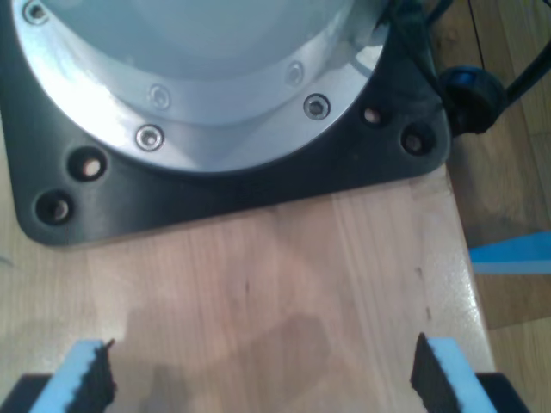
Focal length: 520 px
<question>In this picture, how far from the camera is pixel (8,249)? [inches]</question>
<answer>6.9 in.</answer>
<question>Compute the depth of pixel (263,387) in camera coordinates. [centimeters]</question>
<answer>17.7 cm.</answer>
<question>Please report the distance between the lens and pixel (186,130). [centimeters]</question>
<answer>13.3 cm.</answer>
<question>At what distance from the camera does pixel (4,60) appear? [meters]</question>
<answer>0.176 m.</answer>
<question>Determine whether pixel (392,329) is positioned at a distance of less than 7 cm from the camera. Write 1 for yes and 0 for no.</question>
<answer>0</answer>
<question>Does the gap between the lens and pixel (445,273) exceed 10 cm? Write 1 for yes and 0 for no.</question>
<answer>1</answer>
